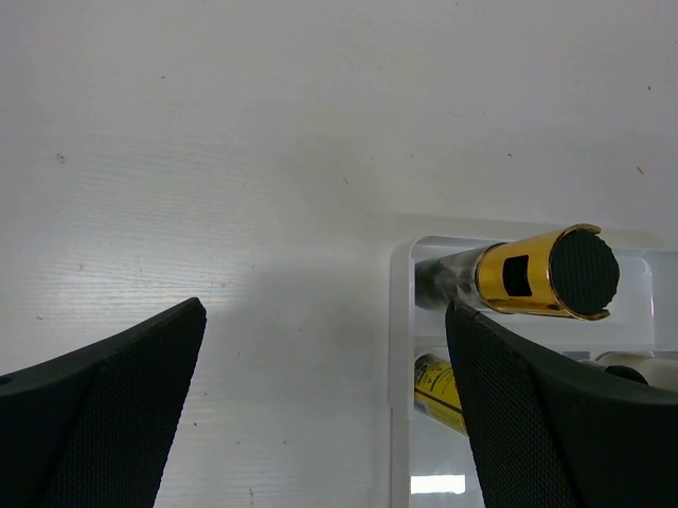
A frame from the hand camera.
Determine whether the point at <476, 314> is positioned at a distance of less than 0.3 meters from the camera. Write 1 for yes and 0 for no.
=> 1
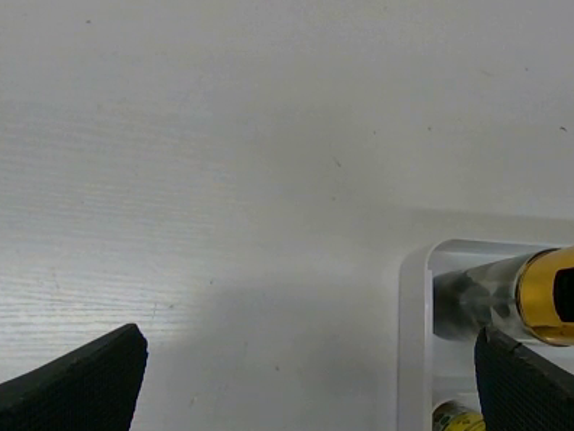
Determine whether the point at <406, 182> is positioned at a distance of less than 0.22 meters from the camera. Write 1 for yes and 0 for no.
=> 0
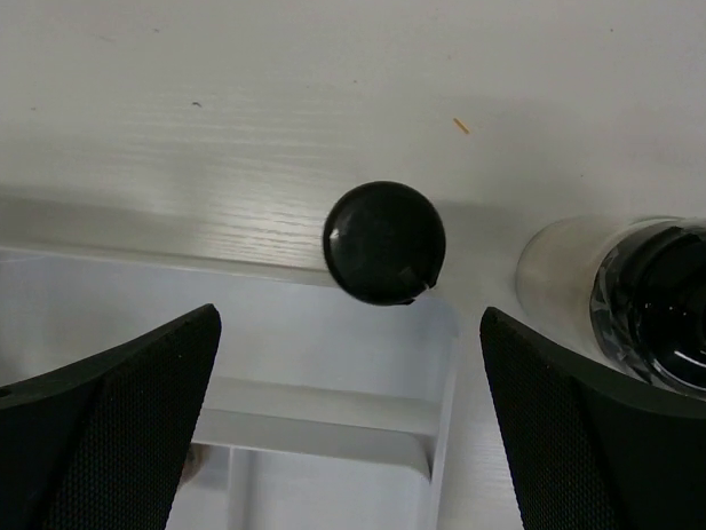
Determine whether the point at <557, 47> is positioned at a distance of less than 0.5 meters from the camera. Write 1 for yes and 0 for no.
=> 1
